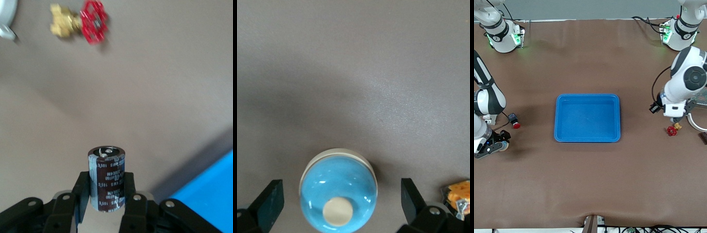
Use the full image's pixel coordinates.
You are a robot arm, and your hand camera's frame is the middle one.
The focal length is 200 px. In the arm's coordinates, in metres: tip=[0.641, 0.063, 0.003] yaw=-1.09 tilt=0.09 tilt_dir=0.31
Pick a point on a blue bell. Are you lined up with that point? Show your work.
Blue bell: pixel (338, 197)
Where the gripper would land: (341, 182)
Offset right in the image ≈ 0.000 m
Offset up in the image ≈ 0.002 m
Image right, in the arm's axes = (cos(yaw), sin(yaw)) = (cos(-1.09), sin(-1.09)) = (0.462, -0.887)
Image up, in the arm's axes = (-sin(yaw), cos(yaw)) = (0.887, 0.462)
Move = offset right × image right + offset up × image up = 0.000 × (0.462, -0.887) + 0.002 × (0.887, 0.462) = (0.002, 0.001) m
Goal = tip + move = (0.641, 0.063) + (0.002, 0.001) = (0.643, 0.064) m
Distance to move = √(0.002² + 0.001²) = 0.002 m
Lined up (within 0.02 m)? 0.002 < 0.02, so yes
